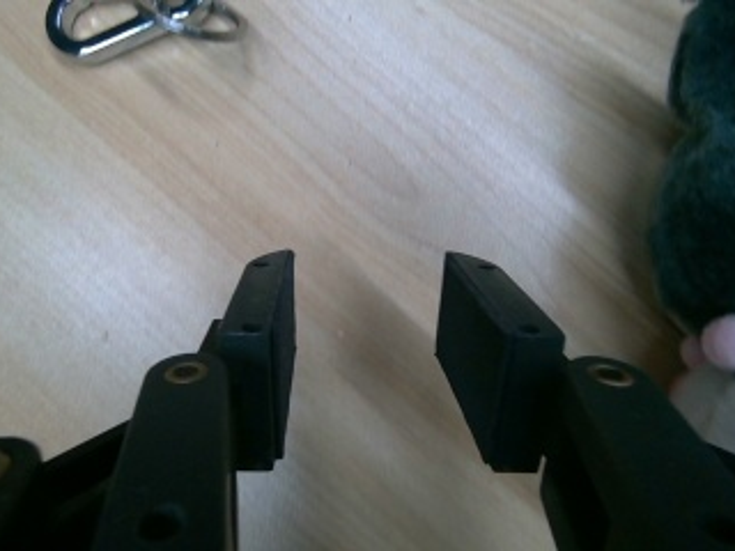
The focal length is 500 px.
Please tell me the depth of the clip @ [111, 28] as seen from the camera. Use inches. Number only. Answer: 5.2
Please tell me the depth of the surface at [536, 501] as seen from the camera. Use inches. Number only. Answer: 5.0
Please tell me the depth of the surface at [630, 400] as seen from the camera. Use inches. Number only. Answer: 2.6
